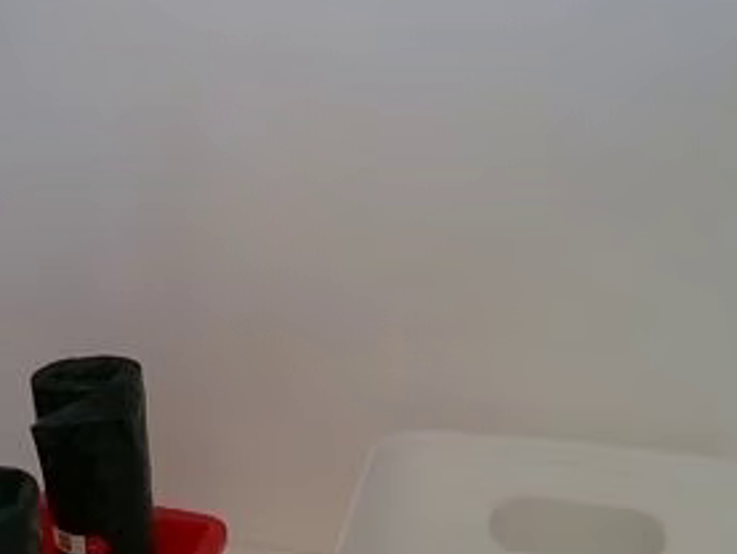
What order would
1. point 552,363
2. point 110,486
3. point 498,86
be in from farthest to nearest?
point 552,363 > point 498,86 > point 110,486

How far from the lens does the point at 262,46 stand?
0.529 meters

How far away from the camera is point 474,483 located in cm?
50.1

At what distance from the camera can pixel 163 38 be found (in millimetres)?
534

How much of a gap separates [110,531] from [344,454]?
0.185 metres

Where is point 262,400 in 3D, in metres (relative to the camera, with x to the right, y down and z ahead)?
(-0.060, 0.070, 0.586)

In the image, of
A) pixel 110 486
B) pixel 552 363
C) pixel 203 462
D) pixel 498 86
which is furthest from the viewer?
pixel 203 462

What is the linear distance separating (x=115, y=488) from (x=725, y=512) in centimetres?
27.0

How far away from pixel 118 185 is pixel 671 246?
281 millimetres

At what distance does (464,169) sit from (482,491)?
15.6 cm

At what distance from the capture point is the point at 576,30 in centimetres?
50.8

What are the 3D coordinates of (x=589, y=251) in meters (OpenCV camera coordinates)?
(0.105, -0.011, 0.535)

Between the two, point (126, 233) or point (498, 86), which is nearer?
point (498, 86)

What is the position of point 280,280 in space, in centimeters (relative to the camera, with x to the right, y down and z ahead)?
(-4.8, 0.3, 56.3)

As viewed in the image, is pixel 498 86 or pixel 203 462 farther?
pixel 203 462

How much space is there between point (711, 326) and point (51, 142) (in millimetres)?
350

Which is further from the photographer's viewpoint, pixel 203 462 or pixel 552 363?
pixel 203 462

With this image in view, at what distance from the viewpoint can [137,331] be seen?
58.3 centimetres

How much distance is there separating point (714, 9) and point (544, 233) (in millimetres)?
121

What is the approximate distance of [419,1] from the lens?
1.683ft

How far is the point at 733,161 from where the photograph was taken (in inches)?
20.26

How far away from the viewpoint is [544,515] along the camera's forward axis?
1.651 ft

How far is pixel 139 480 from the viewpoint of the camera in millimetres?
434
